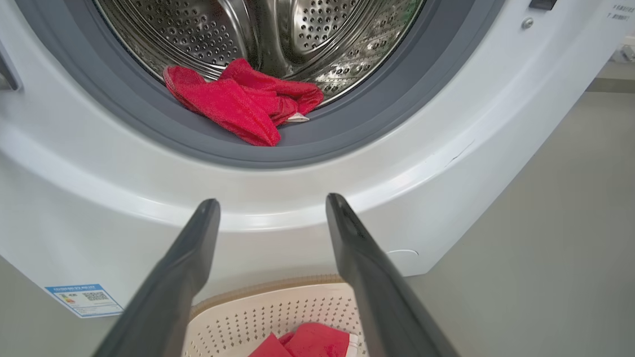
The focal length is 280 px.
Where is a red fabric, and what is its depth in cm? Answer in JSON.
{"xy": [247, 101], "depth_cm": 26.7}
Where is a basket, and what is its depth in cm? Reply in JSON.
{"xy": [237, 317], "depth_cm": 34.9}
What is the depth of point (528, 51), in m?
0.225
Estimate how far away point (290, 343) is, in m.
0.372
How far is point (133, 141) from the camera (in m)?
0.231
